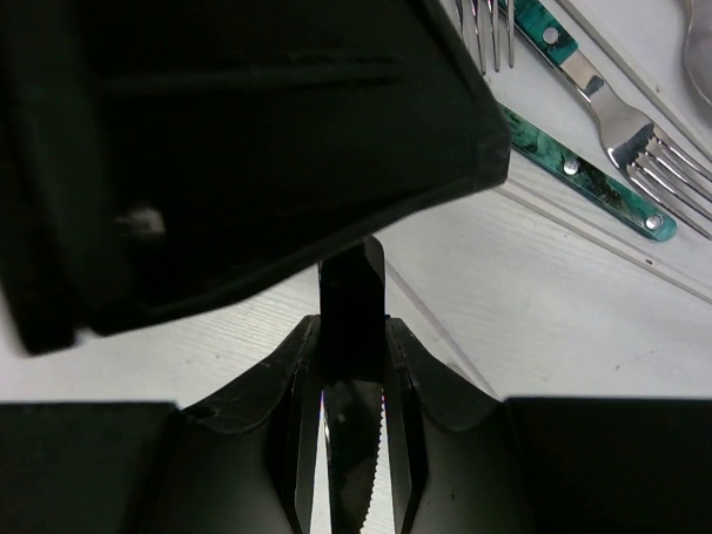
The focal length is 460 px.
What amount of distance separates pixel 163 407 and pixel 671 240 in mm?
243

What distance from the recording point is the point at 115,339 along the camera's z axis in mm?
261

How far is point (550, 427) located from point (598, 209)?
8.43 inches

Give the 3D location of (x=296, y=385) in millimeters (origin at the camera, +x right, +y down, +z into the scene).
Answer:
(-12, 24, 92)

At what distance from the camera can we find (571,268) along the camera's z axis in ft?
0.737

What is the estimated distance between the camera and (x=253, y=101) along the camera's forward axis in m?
0.060

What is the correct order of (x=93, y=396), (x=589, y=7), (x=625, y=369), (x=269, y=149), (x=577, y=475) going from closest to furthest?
(x=577, y=475) < (x=269, y=149) < (x=589, y=7) < (x=625, y=369) < (x=93, y=396)

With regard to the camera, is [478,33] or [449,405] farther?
[478,33]

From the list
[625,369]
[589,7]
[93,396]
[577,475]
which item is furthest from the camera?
[93,396]

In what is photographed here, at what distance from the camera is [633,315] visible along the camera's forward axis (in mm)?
227

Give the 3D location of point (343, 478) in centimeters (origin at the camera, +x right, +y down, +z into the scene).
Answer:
(-0.4, 6.6, 14.4)

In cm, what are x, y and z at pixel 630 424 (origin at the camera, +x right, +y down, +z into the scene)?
(1.9, 1.1, 3.2)

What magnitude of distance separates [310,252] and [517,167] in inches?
6.98

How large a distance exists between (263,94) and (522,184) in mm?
183

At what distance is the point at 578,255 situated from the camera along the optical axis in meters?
0.223

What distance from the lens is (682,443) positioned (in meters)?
0.031

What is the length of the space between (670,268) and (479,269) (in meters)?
0.089

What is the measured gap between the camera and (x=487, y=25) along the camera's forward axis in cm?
20.2

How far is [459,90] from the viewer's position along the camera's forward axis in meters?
0.080

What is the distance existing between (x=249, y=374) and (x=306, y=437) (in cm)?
2.2

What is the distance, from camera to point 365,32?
0.219ft

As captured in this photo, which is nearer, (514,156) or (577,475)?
(577,475)

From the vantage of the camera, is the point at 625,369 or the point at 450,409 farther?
the point at 625,369
